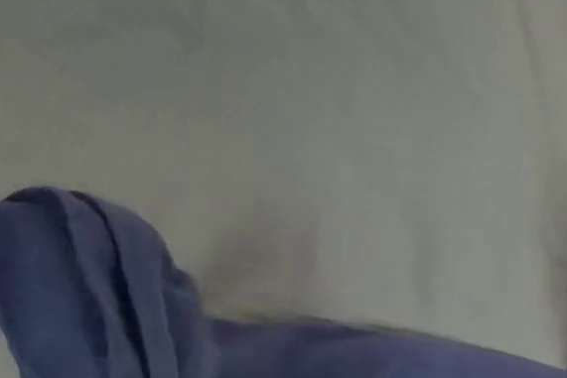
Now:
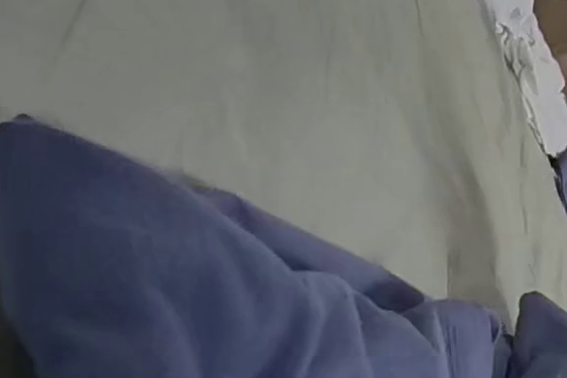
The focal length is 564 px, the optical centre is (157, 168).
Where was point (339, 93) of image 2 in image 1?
[468, 232]
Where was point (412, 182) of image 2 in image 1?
[532, 277]
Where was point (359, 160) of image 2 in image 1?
[484, 274]
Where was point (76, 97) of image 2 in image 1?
[309, 285]
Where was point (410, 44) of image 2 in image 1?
[535, 162]
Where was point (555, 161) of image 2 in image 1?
out of view
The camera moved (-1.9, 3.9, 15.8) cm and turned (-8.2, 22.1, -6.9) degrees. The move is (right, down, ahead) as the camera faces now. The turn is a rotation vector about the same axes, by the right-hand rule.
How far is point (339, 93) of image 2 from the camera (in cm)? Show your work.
In image 1: (468, 232)
Lens distortion: too large to triangulate
Depth ≈ 23.9 cm
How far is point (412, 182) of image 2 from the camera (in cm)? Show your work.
In image 1: (532, 277)
Lens distortion: too large to triangulate
Depth ≈ 26.9 cm
